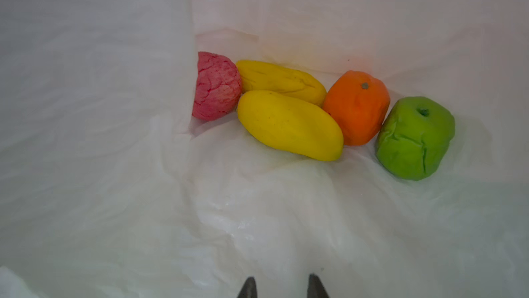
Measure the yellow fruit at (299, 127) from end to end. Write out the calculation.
Actual size ≈ 12.2 cm
Opposite edges: (237, 109), (343, 140)
Size in the image = √((343 - 237)² + (140 - 109)²) = 110 px
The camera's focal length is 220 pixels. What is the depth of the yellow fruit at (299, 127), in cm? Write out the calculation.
Distance = focal length · actual size / size in the image = 220 · 12.2 / 110 = 24.4 cm
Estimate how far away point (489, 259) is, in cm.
21.2
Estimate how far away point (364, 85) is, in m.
0.24
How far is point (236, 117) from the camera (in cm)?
28.4
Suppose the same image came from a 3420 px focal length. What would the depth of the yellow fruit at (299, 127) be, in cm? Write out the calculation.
Distance = focal length · actual size / size in the image = 3420 · 12.2 / 110 = 379.3 cm
